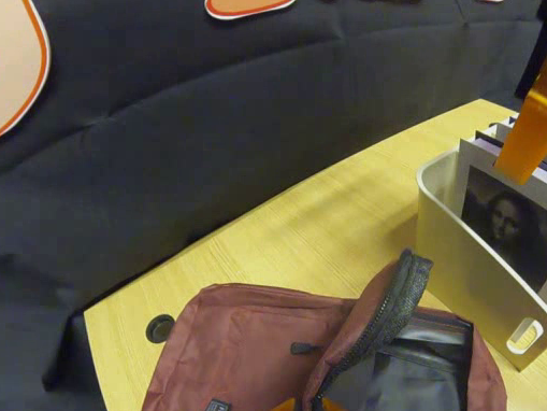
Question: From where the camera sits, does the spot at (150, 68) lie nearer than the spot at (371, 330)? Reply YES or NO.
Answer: NO

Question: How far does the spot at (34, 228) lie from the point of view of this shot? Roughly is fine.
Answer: 0.41 meters

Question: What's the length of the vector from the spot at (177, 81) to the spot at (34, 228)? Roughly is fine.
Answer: 0.30 meters

